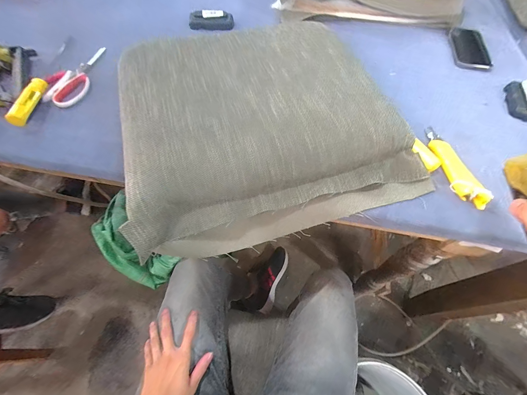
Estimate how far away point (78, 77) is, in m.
0.482
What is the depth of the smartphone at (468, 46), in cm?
61.0
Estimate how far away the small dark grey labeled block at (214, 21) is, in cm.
62.5
